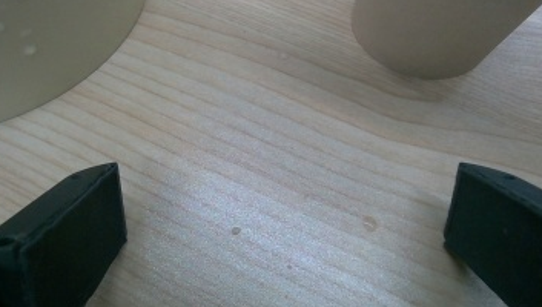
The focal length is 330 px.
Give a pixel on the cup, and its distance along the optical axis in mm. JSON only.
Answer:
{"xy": [446, 16], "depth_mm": 97}

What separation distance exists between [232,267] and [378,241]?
0.043 metres

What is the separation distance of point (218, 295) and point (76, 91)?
88mm

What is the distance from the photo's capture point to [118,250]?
3.59 inches

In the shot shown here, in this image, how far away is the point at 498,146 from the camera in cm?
11.5

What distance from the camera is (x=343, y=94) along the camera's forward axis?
4.81 inches

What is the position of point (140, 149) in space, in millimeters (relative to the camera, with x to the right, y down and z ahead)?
(-44, -1, 110)

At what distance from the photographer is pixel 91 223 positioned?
68 mm

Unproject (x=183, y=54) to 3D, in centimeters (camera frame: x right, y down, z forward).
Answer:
(-3.4, -3.8, 12.8)

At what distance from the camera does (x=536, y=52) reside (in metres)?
0.134

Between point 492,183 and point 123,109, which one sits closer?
point 492,183

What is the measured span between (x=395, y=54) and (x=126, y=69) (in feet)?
0.324

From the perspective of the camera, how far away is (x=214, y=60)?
12.7cm

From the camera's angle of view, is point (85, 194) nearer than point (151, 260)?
Yes

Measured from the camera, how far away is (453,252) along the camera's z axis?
0.100m

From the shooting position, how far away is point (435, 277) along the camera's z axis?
97mm

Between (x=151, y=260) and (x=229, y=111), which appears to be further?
(x=229, y=111)

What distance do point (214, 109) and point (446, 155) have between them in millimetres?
80
